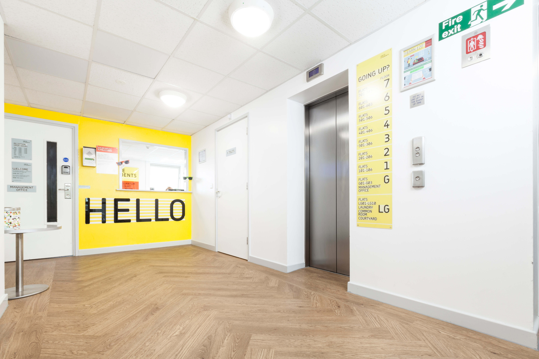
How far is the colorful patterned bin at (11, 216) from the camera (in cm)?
236.1
